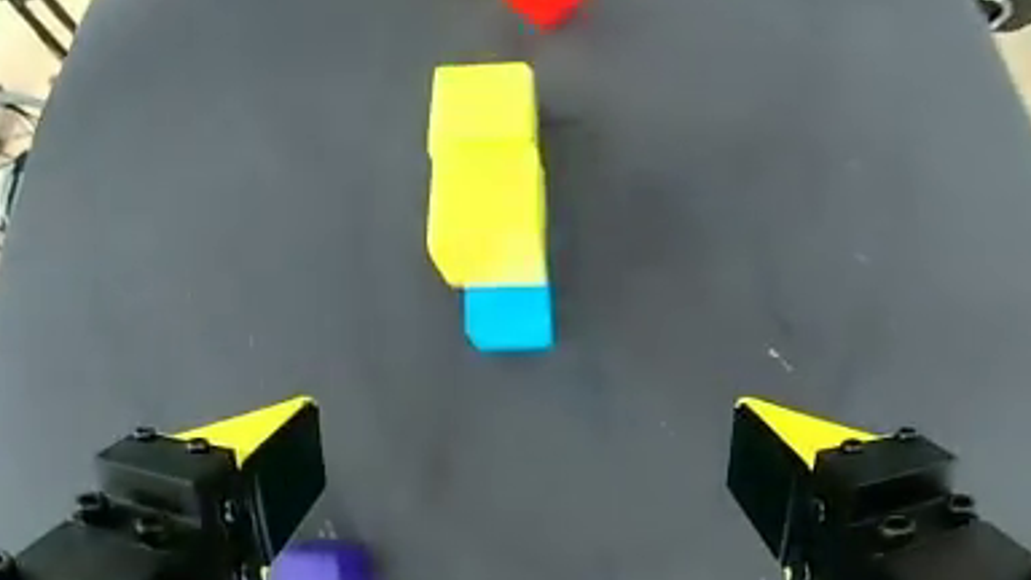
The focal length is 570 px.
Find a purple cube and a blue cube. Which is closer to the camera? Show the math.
Purple cube: pixel (323, 578), depth ≈ 16.0 cm
Blue cube: pixel (508, 320), depth ≈ 20.0 cm
Depths: 16.0 < 20.0
Closer to the camera: purple cube
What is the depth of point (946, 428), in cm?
19.5
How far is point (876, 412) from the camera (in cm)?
20.2
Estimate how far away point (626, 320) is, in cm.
22.6
